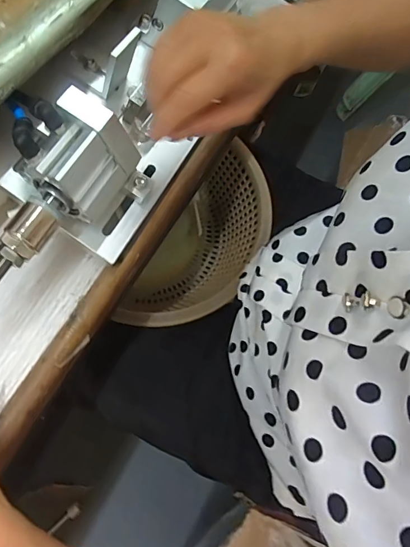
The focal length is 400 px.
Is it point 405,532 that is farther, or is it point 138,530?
point 138,530

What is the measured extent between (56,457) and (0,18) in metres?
0.87

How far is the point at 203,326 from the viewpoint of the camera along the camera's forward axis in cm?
50.7

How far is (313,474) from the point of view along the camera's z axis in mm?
254

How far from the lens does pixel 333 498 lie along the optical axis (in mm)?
241

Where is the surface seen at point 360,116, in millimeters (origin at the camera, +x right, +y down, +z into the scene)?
(433, -468, 1172)

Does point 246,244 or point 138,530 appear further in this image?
point 138,530

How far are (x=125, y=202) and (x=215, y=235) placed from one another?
0.32 meters

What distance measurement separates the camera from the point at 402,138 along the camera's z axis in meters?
0.28

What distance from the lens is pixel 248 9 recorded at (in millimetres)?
433

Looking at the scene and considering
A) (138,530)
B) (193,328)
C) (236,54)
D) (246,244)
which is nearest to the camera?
(236,54)

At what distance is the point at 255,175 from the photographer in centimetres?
54.8

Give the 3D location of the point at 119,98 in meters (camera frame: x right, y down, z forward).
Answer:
(-0.079, -0.164, 0.336)

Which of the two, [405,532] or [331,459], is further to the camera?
[331,459]

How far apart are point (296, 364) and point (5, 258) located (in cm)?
19.3

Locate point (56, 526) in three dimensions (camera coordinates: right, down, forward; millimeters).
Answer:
(-304, 469, 865)

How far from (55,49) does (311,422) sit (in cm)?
30.0

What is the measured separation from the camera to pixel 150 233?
34.2 centimetres

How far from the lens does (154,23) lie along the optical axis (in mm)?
326

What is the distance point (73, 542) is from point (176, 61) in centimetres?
94.4

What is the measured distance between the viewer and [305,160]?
1.30 m

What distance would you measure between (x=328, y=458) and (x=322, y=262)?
10.9cm

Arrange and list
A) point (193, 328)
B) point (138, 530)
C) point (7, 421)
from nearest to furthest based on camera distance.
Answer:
point (7, 421)
point (193, 328)
point (138, 530)
